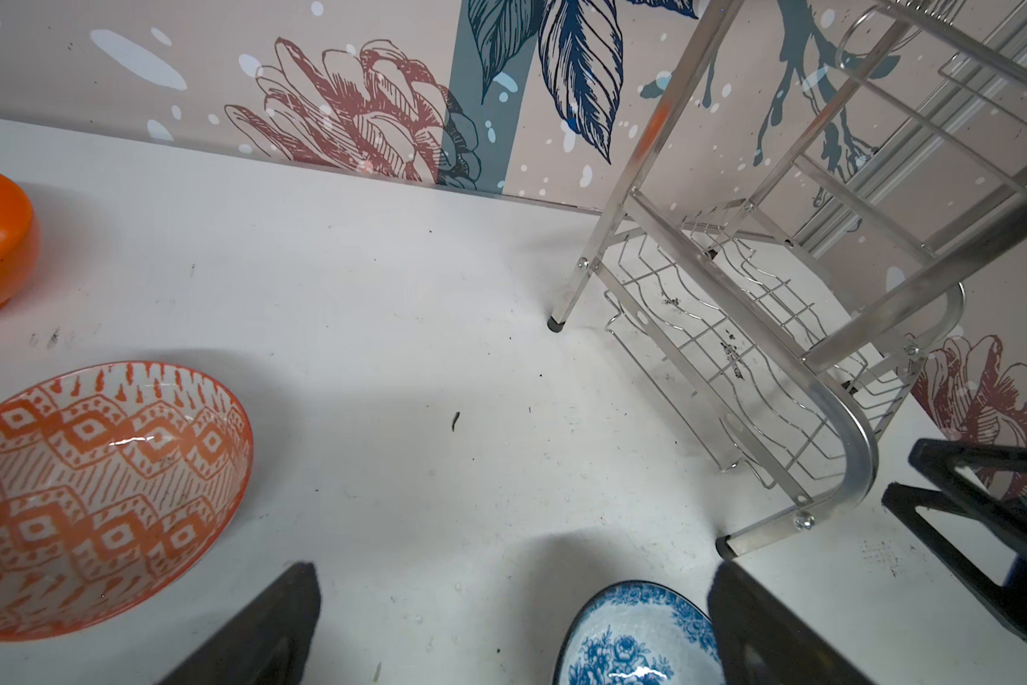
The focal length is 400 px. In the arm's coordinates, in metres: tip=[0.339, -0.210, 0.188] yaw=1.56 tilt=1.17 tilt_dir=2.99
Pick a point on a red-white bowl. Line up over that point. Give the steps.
Red-white bowl: pixel (89, 495)
Where the gripper would land: (411, 653)
Error right in the picture ≈ -0.178 m
Error up in the picture ≈ 0.061 m
Picture right, in the arm's axes = (cos(yaw), sin(yaw)) = (cos(1.56), sin(1.56)) = (0.011, 1.000)
Picture up, in the arm's axes = (-sin(yaw), cos(yaw)) = (-1.000, 0.011)
Move = error right × picture right + error up × picture up = -0.178 × (0.011, 1.000) + 0.061 × (-1.000, 0.011) = (-0.063, -0.177) m
Target = tip + move = (0.339, -0.210) + (-0.063, -0.177) = (0.276, -0.387) m
Distance to move = √((-0.063)² + (-0.177)²) = 0.188 m
Lined up already (within 0.02 m)? 0.188 ≥ 0.02, so no
